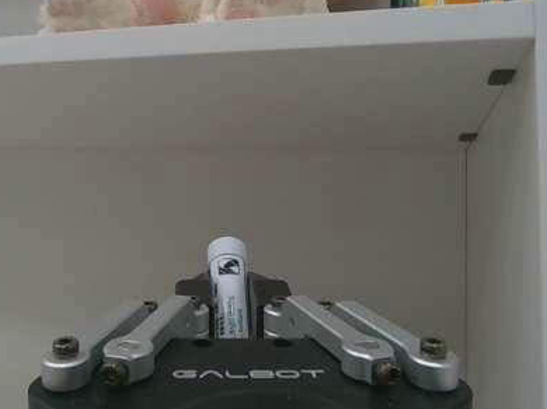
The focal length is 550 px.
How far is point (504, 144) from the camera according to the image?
32.1 centimetres

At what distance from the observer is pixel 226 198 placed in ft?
1.70

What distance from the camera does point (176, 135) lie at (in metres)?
0.47

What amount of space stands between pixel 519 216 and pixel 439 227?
0.20 metres

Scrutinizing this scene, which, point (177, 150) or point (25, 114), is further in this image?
point (177, 150)

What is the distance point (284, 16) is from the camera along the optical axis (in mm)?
300

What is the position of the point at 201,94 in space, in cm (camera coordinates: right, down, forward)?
(-4.7, -7.1, 34.9)

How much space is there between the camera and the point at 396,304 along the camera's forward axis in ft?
1.57

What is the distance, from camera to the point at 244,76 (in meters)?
0.31

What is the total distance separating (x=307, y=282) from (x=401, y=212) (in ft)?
0.33

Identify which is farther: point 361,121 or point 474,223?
point 474,223

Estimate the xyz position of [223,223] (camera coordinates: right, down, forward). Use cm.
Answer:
(-4.7, 1.7, 51.5)

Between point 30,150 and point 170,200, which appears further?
point 30,150

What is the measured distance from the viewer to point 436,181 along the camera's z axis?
483 mm

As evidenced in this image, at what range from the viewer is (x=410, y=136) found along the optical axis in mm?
442

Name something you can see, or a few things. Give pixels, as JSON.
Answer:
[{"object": "white marker", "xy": [227, 280]}]

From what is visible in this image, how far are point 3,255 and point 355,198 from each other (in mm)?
369

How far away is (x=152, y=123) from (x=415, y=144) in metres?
0.22
